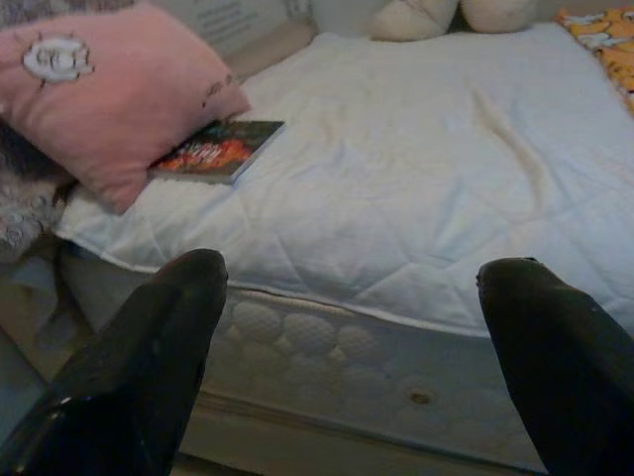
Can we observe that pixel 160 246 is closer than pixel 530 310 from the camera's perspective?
No

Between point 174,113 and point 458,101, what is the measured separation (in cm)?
47.6

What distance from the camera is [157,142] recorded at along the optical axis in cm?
56.9

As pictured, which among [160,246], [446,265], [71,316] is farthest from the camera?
[71,316]

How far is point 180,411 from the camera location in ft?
0.238

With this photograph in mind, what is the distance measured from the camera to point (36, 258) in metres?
0.514

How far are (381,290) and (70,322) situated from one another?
49.6cm

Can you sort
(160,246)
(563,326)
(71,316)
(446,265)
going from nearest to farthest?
1. (563,326)
2. (446,265)
3. (160,246)
4. (71,316)

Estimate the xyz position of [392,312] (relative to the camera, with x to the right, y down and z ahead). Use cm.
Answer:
(7.3, 7.4, 41.1)

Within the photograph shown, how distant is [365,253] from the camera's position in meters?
0.433

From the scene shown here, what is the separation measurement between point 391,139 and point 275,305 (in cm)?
30.8

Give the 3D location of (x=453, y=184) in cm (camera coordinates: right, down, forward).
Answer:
(15.7, -6.5, 48.1)

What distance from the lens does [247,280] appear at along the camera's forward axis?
0.472 m

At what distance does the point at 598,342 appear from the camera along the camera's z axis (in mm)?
63

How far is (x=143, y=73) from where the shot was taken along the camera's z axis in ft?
1.828

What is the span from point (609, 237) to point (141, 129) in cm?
56.7

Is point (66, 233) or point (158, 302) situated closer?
point (158, 302)

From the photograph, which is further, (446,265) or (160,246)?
(160,246)

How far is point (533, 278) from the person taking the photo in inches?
3.32

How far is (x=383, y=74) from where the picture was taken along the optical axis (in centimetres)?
90.7

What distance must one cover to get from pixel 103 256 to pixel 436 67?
790mm

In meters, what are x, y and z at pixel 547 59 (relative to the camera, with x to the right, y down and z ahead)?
(0.496, -0.398, 0.881)

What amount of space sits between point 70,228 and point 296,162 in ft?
1.008
